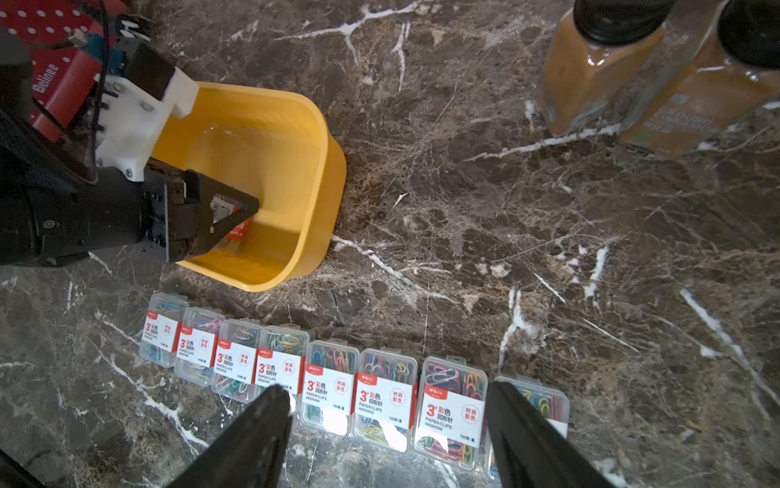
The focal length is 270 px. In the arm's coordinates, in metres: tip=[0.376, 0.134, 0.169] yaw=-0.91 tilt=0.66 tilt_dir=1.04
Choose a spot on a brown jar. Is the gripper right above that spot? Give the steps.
Brown jar: pixel (607, 36)
Going straight down, the gripper lands at: (438, 328)
Offset right in the image: about 0.101 m
Offset up in the image: about 0.156 m
Image right, in the arm's axes = (cos(yaw), sin(yaw)) = (cos(-0.91), sin(-0.91)) = (0.614, -0.790)
Image up, in the arm's axes = (-sin(yaw), cos(yaw)) = (0.790, 0.614)
Move = offset right * image right + offset up * image up = 0.101 * (0.614, -0.790) + 0.156 * (0.790, 0.614) = (0.185, 0.016) m
Target = tip + move = (0.376, 0.134) + (0.185, 0.016) = (0.561, 0.150) m
Distance to move = sqrt(0.185^2 + 0.016^2) = 0.186 m
Lined up (within 0.02 m)? 0.186 >= 0.02, so no
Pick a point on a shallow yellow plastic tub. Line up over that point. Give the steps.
Shallow yellow plastic tub: pixel (253, 136)
Going straight down, the gripper lands at: (438, 328)
Offset right in the image: about -0.212 m
Offset up in the image: about 0.196 m
Image right, in the arm's axes = (cos(yaw), sin(yaw)) = (cos(-0.91), sin(-0.91)) = (0.614, -0.790)
Image up, in the arm's axes = (-sin(yaw), cos(yaw)) = (0.790, 0.614)
Move = offset right * image right + offset up * image up = -0.212 * (0.614, -0.790) + 0.196 * (0.790, 0.614) = (0.025, 0.288) m
Target = tip + move = (0.376, 0.134) + (0.025, 0.288) = (0.401, 0.422) m
Distance to move = sqrt(0.025^2 + 0.288^2) = 0.289 m
Lined up before moving (within 0.02 m)? 0.289 >= 0.02, so no
